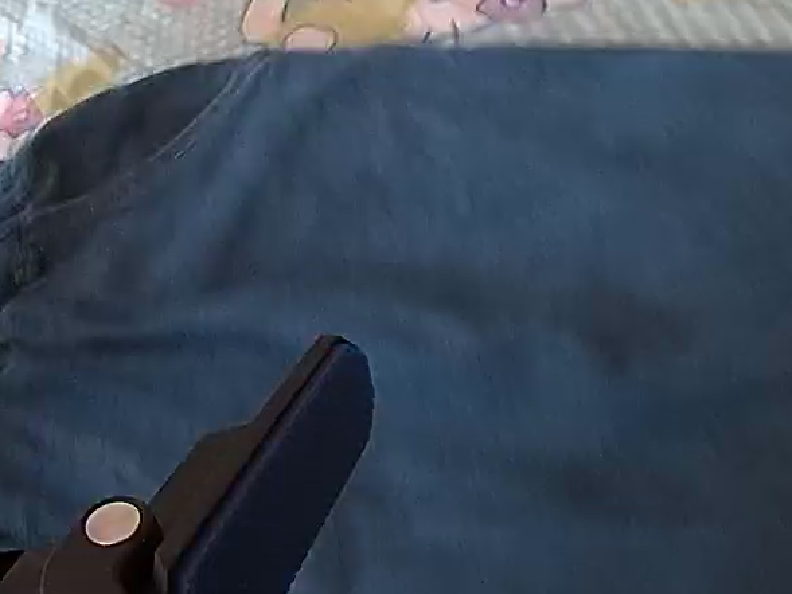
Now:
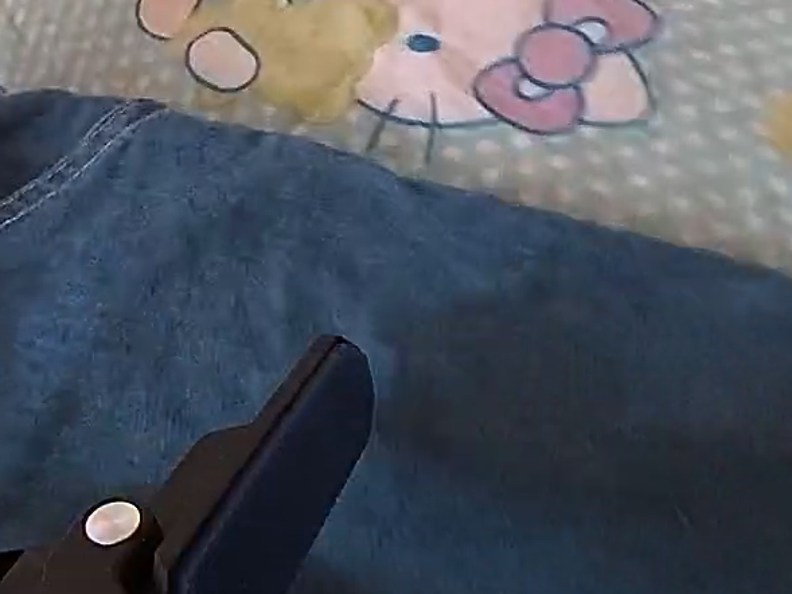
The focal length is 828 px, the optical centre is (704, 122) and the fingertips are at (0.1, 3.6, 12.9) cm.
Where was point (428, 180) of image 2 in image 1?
[458, 48]
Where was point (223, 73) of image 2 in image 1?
[312, 46]
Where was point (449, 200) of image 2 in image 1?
[473, 53]
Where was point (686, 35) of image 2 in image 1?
out of view
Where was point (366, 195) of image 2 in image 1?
[423, 60]
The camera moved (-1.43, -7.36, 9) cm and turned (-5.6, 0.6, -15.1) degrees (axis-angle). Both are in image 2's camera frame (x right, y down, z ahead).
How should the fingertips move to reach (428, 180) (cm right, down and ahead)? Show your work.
Match in image 1: (458, 48)
Lens distortion: small
With the camera's turn undone = (458, 48) rotated by (5.6, -0.6, 15.1) degrees = (483, -98)
Shift in y = -98 - 180 = -278 px
Pixels from centre = -98 - 122 = -220 px
Depth = (focal length * move down - pixels from centre * move ahead) / shift = (828 * (-7.36) - (-220) * 9) / (-278) = (-6094.08 - (-1980)) / (-278) = -4114.08 / (-278) = 14.8 cm
Right of the camera: about -5.1 cm
Down from the camera: about 1.1 cm
From the fingertips = (right, down, depth) - fingertips = (-5.1, 1.1, 14.8) - (0.1, 3.6, 12.9) = (-5.2, -2.5, 1.9) cm
Would the fingertips close on that exact spot? no
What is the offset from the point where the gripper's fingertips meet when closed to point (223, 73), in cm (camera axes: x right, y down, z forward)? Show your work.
Match in image 1: (312, 46)
Lens distortion: too large to triangulate
Depth: about 16.2 cm
Right of the camera: about -10.7 cm
Down from the camera: about -1.1 cm
From the fingertips = (right, down, depth) - fingertips = (-10.7, -1.1, 16.2) - (0.1, 3.6, 12.9) = (-10.8, -4.7, 3.3) cm
Would the fingertips close on that exact spot? no
